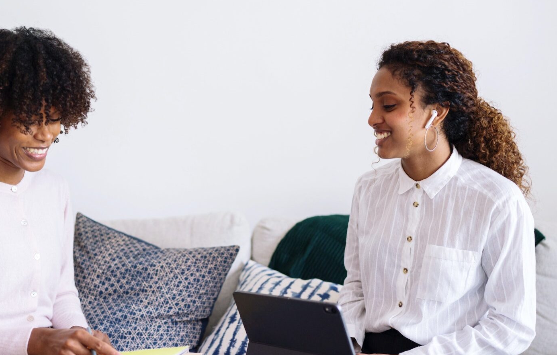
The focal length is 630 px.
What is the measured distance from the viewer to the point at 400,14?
235 cm

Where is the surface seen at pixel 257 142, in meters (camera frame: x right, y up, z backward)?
(-0.08, 0.13, -2.31)

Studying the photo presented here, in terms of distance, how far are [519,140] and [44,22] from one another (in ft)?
5.83

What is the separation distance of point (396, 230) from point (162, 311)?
723 millimetres

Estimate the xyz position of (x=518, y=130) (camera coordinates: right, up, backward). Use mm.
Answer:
(890, 175, -2411)

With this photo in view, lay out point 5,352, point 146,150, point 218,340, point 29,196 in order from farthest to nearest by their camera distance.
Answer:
point 146,150, point 218,340, point 29,196, point 5,352

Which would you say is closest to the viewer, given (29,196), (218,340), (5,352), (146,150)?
(5,352)

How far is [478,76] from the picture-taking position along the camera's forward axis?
2.37 meters

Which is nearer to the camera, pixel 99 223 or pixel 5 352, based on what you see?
pixel 5 352

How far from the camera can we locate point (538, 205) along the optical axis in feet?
8.02

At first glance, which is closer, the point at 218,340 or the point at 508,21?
the point at 218,340

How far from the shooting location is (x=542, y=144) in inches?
95.7

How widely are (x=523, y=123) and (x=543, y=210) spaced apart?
341mm

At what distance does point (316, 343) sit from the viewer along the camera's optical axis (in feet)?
3.84

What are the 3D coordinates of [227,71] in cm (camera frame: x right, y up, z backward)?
(-19, 38, -228)

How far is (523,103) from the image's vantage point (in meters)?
2.42

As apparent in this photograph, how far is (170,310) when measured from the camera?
1780 millimetres

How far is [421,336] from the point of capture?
1371mm

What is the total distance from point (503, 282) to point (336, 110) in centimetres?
114

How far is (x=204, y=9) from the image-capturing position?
2250 mm

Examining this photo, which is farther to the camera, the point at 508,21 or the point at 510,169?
the point at 508,21

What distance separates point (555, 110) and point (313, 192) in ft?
3.13

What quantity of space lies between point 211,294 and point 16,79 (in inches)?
33.9
